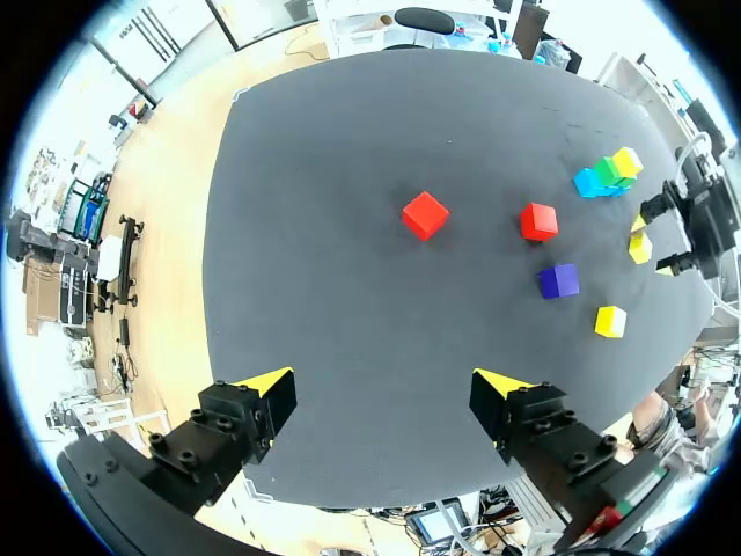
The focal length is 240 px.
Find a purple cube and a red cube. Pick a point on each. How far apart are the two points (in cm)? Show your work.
Purple cube: pixel (559, 280), depth: about 18.9 cm
Red cube: pixel (423, 214), depth: about 20.9 cm
Gap across the image: about 14.6 cm
Depth gap = 20.9 - 18.9 = 2.0 cm
Straight-line distance = sqrt(gap across the image^2 + depth gap^2) = sqrt(14.6^2 + 2.0^2) = 14.7 cm
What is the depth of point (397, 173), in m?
0.248
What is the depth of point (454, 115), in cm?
25.7
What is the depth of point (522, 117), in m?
0.252
